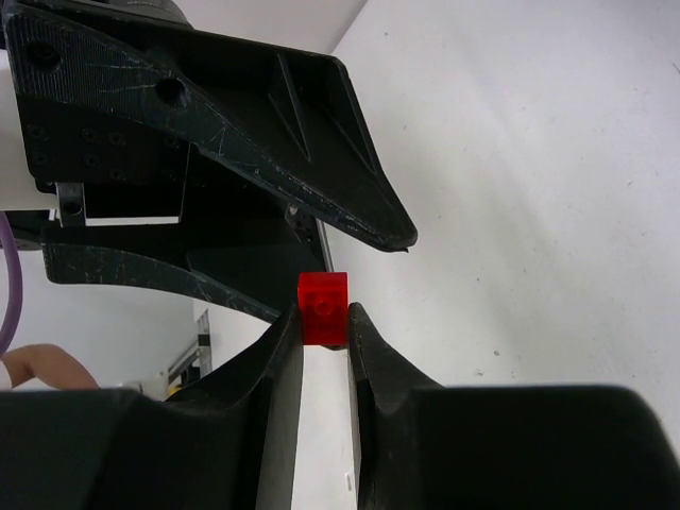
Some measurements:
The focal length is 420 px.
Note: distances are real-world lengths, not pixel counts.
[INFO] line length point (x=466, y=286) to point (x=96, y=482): 16 in
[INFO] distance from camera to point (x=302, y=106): 6 in
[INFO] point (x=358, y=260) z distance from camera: 22 in
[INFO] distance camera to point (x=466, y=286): 16 in
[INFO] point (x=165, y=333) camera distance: 48 in
